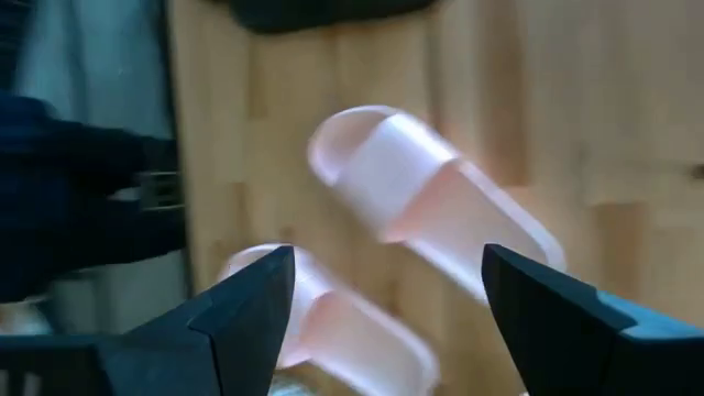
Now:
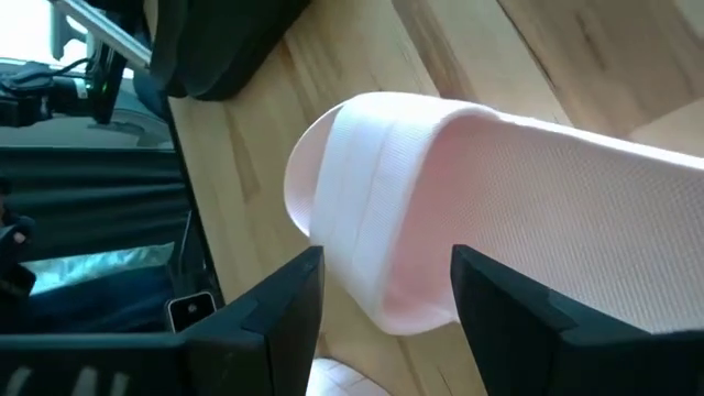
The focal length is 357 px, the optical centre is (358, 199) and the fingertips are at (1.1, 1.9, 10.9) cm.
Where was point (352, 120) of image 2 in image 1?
[399, 133]
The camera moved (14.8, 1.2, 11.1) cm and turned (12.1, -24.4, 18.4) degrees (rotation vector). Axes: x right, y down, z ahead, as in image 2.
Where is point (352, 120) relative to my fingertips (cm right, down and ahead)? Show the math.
Same point in image 1: (399, 133)
Lens distortion: small
With the camera's turn undone = (399, 133) rotated by (-12.1, 24.4, -18.4) degrees = (552, 168)
Disparity in x = 552 − 352 = 200 px
Pixels from centre = 552 − 358 = 194 px
Depth = (focal length × move right − pixels from centre × move ahead) ÷ disparity = (357 × 14.8 − 194 × 11.1) ÷ 200 = (5283.6 − 2153.4) ÷ 200 = 3130.2 ÷ 200 = 15.7 cm
Right of the camera = (x − centre x) × depth ÷ focal length = (352 − 358) × 15.7 ÷ 357 = -0.3 cm
Down from the camera = (y − centre y) × depth ÷ focal length = (120 − 199) × 15.7 ÷ 357 = -3.5 cm
Offset = (right, down, depth) − fingertips = (-0.3, -3.5, 15.7) − (1.1, 1.9, 10.9) = (-1.4, -5.4, 4.8) cm
Between the fingers? no
